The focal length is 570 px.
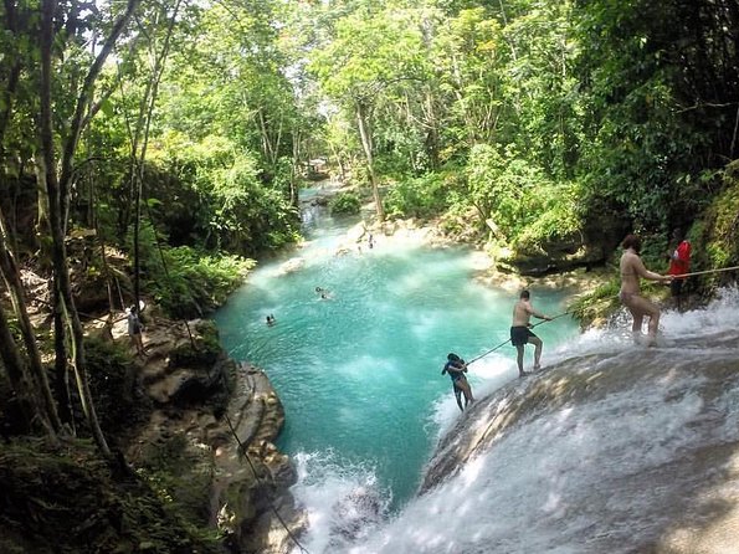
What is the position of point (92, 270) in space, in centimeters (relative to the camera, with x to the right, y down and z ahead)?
(-720, -18, 1492)

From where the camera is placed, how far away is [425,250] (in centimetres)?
2733

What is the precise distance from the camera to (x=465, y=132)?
91.9 ft

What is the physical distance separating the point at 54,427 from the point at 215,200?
2219cm

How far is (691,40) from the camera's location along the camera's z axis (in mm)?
11353

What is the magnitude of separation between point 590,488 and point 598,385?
78.4 inches

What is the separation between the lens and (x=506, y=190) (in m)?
22.5

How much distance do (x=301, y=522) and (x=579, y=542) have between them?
6261 mm

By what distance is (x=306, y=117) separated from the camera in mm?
36846

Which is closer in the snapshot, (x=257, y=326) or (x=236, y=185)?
(x=257, y=326)

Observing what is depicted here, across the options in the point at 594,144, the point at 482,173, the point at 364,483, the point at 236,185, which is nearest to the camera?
the point at 364,483

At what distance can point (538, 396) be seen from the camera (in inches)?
327

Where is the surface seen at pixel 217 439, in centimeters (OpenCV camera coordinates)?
(-309, 331, 1164)

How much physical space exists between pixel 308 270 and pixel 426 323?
9.92m

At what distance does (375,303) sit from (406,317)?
7.12ft

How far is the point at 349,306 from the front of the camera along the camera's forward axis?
21482 mm

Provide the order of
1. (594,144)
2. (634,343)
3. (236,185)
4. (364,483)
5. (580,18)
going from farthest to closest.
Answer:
(236,185), (594,144), (580,18), (364,483), (634,343)

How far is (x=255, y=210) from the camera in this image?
96.7 ft

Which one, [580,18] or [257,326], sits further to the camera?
[257,326]

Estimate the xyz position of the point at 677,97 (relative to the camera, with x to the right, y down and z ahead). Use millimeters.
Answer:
(6545, -3813, 11838)

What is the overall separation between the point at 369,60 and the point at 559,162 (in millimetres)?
10421

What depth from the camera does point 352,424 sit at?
1341 cm

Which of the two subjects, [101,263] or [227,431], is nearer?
[227,431]
